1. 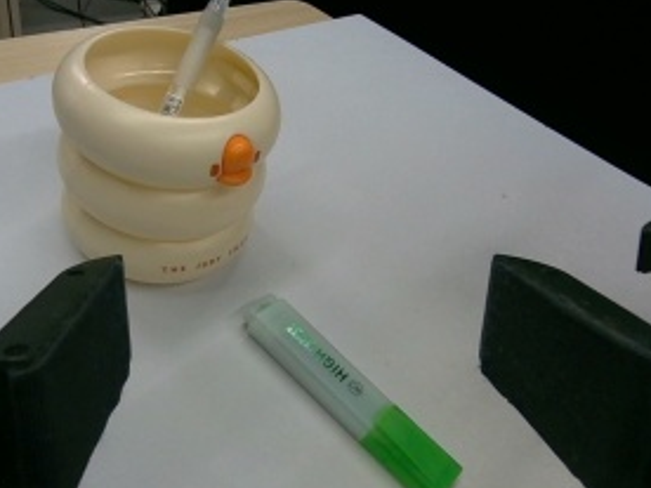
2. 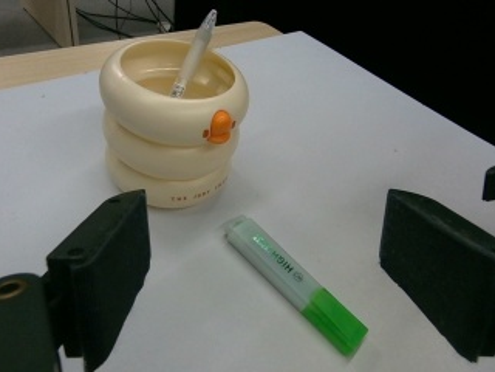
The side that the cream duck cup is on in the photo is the left.
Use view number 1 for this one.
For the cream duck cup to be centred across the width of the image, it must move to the right.
